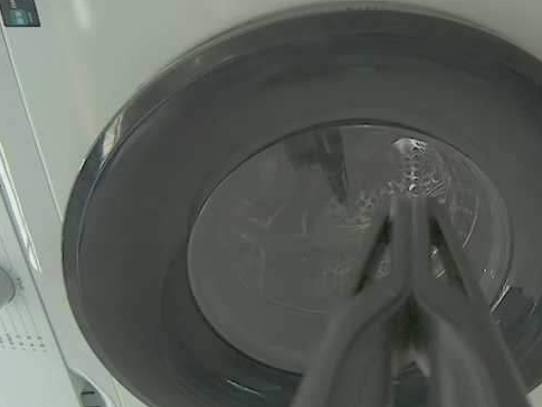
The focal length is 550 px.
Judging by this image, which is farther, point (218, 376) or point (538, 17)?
point (218, 376)

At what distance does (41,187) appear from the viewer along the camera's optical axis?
1.540ft

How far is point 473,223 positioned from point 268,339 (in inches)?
9.00

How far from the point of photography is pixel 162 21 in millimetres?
390

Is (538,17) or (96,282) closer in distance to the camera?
(538,17)

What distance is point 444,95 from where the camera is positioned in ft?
1.245

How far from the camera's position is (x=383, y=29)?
0.347 m

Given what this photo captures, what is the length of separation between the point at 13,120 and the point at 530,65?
1.223 feet

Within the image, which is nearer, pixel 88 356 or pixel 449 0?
pixel 449 0

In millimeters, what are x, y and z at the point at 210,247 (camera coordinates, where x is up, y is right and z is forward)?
(-37, -50, 498)

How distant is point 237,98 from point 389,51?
0.108 m

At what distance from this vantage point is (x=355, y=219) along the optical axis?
1.633 feet

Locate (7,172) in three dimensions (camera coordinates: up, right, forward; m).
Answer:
(0.025, -0.197, 0.466)

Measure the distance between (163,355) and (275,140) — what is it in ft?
0.745

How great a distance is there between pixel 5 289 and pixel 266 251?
22.4 centimetres

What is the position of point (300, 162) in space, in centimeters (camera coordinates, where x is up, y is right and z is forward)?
(3.4, 2.3, 45.6)

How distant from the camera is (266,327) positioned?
55.5cm

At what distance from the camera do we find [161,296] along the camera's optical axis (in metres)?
0.498

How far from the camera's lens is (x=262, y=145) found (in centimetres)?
42.6

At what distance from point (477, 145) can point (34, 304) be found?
1.351 feet

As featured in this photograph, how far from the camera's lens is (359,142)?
445 mm
